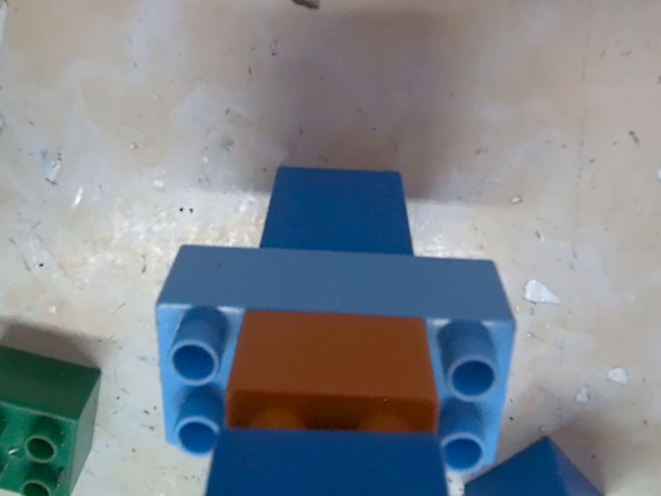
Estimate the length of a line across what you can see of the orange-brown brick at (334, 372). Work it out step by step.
Physical size ≈ 3.1 cm
Edges: (231, 369), (433, 375)
Size in pixels = √((433 − 231)² + (375 − 369)²) = 202 px
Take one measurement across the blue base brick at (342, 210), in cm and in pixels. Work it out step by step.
Physical size ≈ 3.2 cm
Edges: (268, 207), (407, 213)
Size in pixels = √((407 − 268)² + (213 − 207)²) = 139 px
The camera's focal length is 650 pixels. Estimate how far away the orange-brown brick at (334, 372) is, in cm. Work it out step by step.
Depth = focal length × physical size / size in pixels = 650 × 3.1 / 202 = 10.0 cm
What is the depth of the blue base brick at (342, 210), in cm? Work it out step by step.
Depth = focal length × physical size / size in pixels = 650 × 3.2 / 139 = 15.0 cm
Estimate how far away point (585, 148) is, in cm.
16.0
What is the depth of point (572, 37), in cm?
15.0
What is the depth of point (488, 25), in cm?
15.0
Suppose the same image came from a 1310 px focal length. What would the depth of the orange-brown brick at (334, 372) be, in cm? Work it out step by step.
Depth = focal length × physical size / size in pixels = 1310 × 3.1 / 202 = 20.1 cm
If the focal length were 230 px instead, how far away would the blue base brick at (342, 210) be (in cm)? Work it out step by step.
Depth = focal length × physical size / size in pixels = 230 × 3.2 / 139 = 5.3 cm
